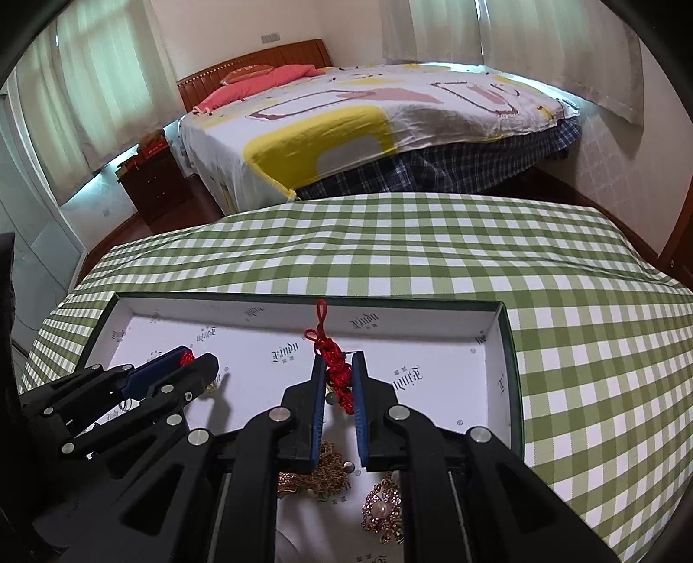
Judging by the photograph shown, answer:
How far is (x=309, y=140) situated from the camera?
30.2 cm

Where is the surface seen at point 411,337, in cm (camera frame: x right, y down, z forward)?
(4.5, 2.4, 15.4)

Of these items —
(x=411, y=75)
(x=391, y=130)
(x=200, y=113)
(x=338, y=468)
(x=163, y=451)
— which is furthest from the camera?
(x=200, y=113)

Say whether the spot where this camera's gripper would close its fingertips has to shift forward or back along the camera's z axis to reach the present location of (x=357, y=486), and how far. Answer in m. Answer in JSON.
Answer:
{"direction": "back", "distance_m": 0.020}

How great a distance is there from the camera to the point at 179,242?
0.29 m

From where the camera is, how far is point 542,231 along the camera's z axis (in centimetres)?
21.9

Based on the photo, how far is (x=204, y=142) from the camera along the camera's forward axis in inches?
20.11

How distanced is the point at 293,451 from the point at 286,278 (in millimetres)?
143

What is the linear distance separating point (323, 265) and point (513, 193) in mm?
865

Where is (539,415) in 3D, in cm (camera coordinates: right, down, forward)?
(11.7, 6.8, 10.8)

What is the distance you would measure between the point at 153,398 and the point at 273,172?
29.1 cm

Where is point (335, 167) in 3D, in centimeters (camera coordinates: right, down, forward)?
(-0.2, -18.2, 34.0)

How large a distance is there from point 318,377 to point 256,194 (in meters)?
0.28

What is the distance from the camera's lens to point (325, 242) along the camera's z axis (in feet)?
0.78

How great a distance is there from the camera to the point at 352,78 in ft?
2.42

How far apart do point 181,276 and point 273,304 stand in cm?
15.7

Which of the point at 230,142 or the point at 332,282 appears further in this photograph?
the point at 230,142

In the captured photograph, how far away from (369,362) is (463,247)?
0.471 ft

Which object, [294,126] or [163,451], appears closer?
[163,451]

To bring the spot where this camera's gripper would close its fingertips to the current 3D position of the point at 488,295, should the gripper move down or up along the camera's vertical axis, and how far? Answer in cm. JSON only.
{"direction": "up", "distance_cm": 3.8}

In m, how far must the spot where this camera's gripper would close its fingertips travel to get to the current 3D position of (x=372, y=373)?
0.03

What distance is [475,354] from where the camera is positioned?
0.14 m

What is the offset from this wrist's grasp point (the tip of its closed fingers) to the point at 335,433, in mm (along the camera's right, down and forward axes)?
(-2, 37, 1)

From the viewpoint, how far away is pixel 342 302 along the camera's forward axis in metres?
0.15

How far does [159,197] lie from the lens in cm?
156.2

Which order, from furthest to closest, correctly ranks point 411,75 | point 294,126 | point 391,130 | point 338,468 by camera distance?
point 411,75, point 391,130, point 294,126, point 338,468

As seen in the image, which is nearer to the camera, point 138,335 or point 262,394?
point 262,394
